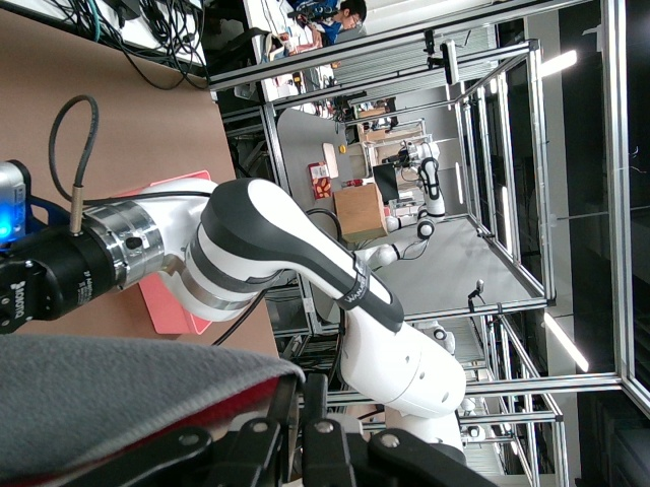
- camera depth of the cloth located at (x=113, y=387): 0.150 m
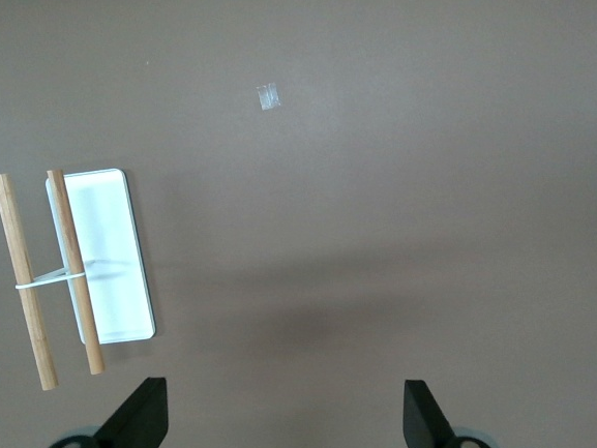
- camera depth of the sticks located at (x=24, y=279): 0.431 m
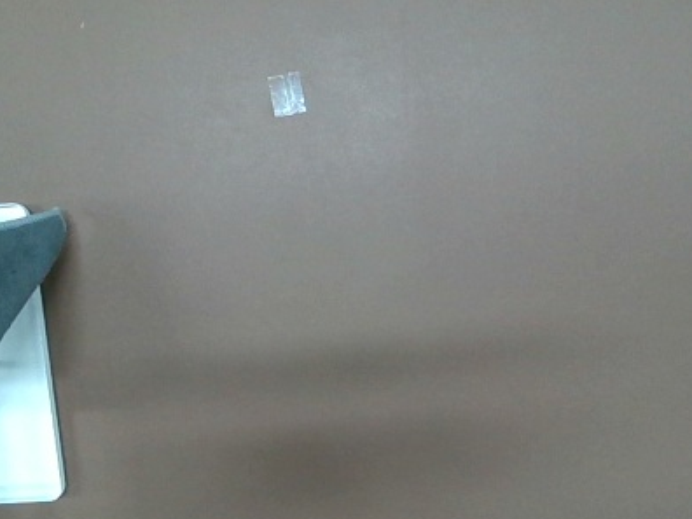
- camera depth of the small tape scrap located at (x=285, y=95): 0.516 m
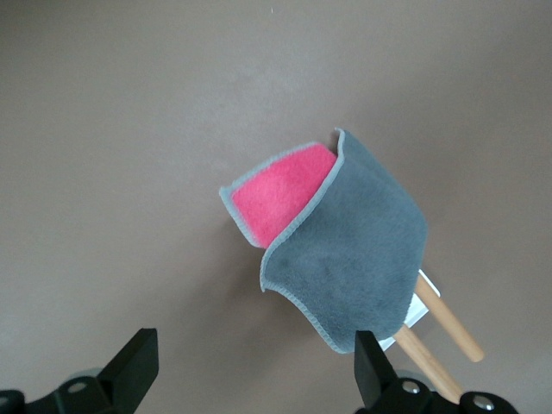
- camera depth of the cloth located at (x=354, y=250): 0.238 m
